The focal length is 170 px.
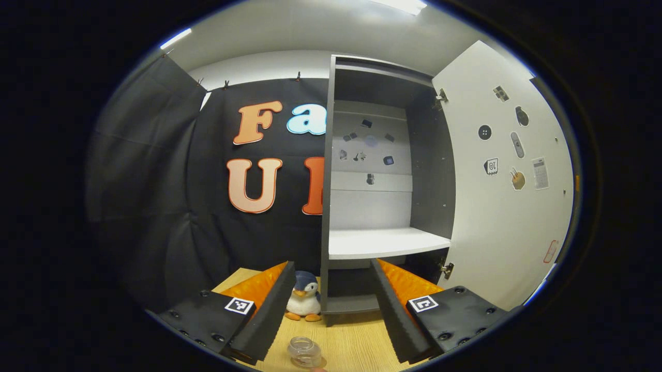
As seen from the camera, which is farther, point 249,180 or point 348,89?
point 249,180

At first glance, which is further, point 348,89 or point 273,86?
point 273,86

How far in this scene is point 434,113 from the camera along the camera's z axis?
0.445 meters

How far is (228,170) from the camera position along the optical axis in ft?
2.529

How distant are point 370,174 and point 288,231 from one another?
1.590 feet

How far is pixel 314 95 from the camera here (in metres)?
0.889

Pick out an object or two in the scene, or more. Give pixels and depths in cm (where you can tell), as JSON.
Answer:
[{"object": "worktop", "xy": [357, 343]}, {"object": "open cabinet", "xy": [380, 206], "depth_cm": 62.0}]

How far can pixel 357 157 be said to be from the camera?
0.635 meters

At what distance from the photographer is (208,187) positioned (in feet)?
2.507

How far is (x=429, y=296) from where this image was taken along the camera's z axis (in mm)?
65

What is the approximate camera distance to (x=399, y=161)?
25.22 inches

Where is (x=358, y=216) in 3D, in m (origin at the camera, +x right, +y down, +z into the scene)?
(0.107, 0.126, 0.617)

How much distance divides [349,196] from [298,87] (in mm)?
895

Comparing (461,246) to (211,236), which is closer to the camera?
(461,246)

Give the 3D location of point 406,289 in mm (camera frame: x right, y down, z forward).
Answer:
(52, 80, 85)

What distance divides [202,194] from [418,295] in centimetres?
103.9

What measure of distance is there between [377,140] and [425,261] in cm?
56.9

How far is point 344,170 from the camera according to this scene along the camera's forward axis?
62.7cm
